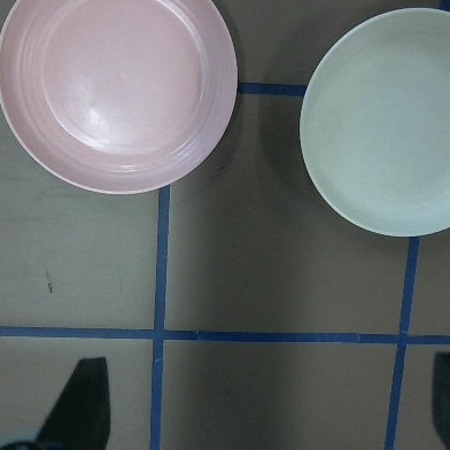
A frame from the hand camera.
To be level with the pink plate at x=116, y=71, the gripper must still advance 32.4 cm.
To reach the pink plate at x=116, y=71, the hand has to go left.
